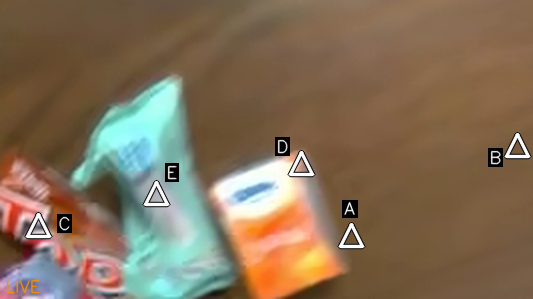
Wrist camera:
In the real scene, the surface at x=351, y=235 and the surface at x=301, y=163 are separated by 2 inches, point to point.
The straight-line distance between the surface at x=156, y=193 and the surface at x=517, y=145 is 9 inches.
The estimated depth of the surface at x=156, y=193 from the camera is 14 inches.
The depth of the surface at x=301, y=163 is 15 inches.
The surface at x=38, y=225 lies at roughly 14 inches from the camera.
